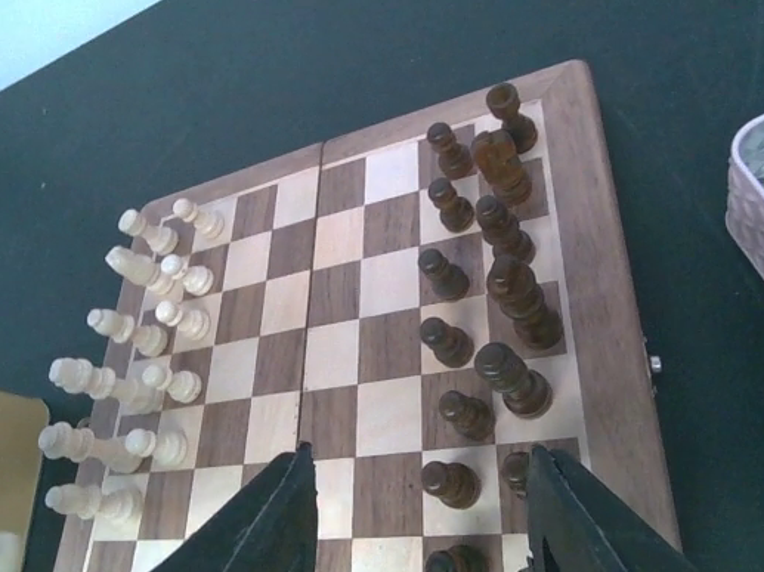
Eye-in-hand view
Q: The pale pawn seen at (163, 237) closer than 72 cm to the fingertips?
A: Yep.
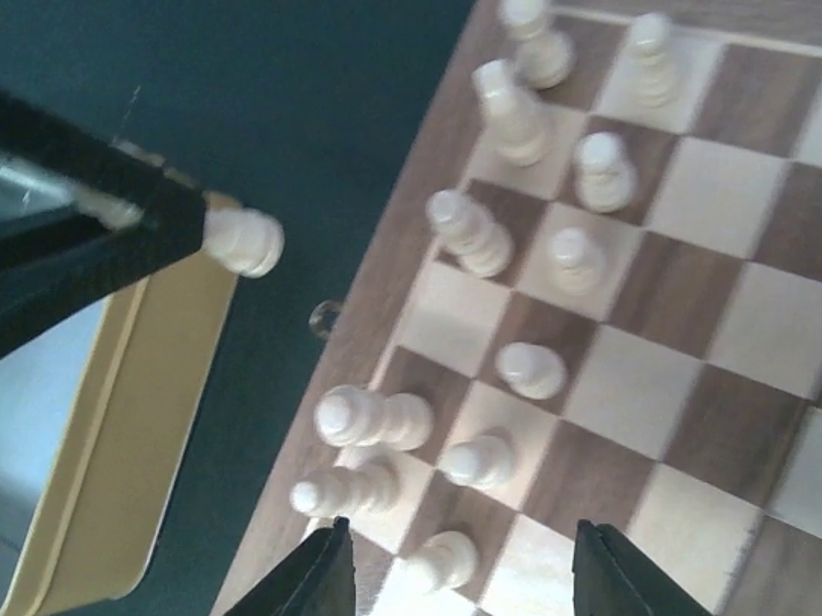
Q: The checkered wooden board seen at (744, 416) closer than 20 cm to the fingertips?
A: Yep.
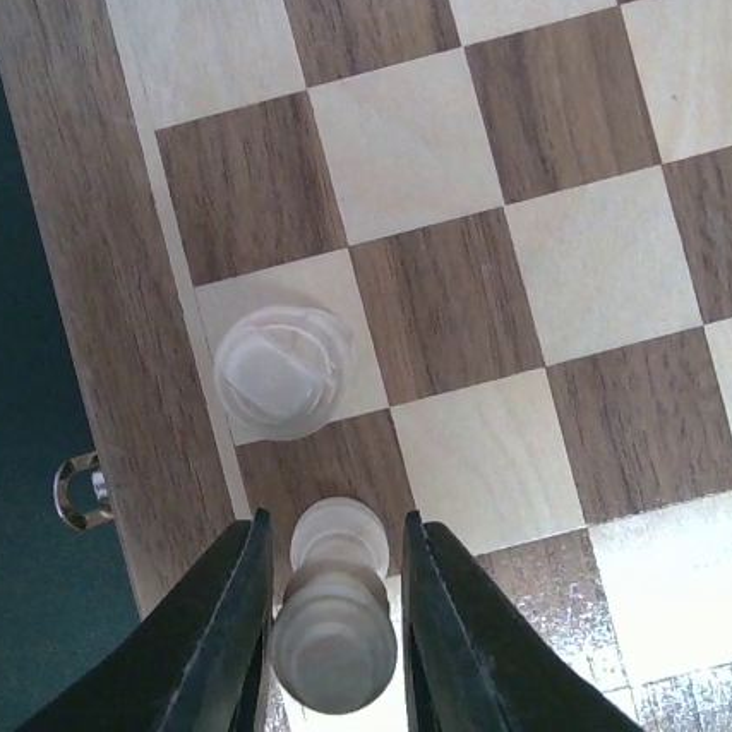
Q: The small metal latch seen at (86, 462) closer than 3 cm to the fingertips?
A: Nope.
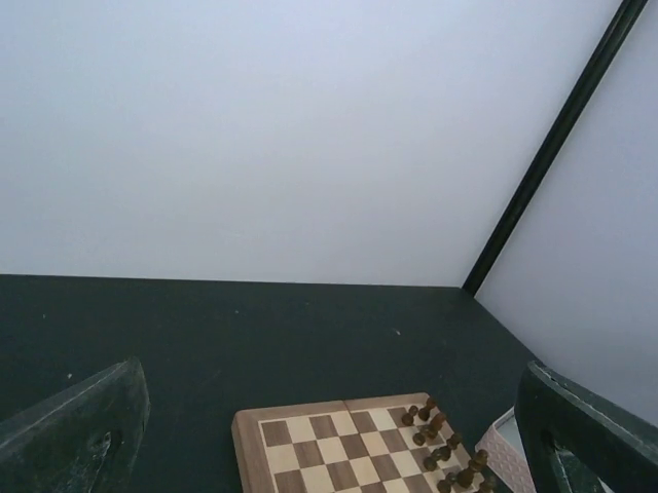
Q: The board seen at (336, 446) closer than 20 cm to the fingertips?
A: Nope.
